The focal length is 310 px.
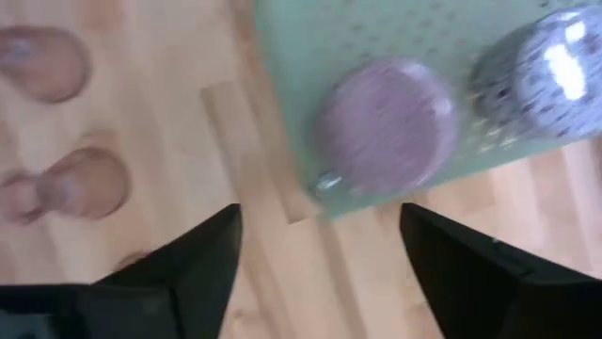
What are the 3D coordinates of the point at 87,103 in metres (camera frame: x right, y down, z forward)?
(-0.202, -0.062, 0.292)

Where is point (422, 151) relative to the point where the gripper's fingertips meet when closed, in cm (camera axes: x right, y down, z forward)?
(4.5, -2.6, 2.8)

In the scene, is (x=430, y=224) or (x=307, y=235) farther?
(x=307, y=235)

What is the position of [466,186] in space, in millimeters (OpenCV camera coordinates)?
(178, 20, 324)

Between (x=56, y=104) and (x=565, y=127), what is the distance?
388 mm

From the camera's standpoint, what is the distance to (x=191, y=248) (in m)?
0.072

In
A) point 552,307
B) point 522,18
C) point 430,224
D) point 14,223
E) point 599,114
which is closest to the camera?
point 552,307

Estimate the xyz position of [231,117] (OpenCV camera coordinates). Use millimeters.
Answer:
(-66, -50, 302)

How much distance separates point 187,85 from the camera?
298mm

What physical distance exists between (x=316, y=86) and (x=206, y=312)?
0.430 ft

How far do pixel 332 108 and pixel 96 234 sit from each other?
0.284 metres

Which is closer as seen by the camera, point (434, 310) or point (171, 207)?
point (434, 310)

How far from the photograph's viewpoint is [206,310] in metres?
0.074

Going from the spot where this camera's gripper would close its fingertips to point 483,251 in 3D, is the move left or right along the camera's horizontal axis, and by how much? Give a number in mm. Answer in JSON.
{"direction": "right", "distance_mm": 32}

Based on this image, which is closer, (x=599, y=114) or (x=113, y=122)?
(x=599, y=114)

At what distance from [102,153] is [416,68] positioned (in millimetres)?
292

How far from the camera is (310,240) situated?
31.6cm

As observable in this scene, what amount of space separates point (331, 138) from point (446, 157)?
0.053m

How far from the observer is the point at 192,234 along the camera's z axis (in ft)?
0.263

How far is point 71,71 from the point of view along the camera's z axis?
0.289 meters

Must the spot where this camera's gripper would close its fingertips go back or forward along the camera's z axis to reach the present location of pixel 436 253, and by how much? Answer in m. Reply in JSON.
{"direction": "back", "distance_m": 0.024}

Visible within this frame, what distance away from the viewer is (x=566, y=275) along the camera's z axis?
0.062 metres

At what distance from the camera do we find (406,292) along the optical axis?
32.7 cm

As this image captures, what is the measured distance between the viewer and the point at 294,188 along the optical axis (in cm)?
31.1

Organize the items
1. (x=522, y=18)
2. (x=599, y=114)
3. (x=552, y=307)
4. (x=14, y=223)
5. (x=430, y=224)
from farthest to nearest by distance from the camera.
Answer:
(x=14, y=223)
(x=522, y=18)
(x=599, y=114)
(x=430, y=224)
(x=552, y=307)

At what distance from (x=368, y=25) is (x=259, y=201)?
7.49 inches

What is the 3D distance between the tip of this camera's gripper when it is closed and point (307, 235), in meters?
0.213
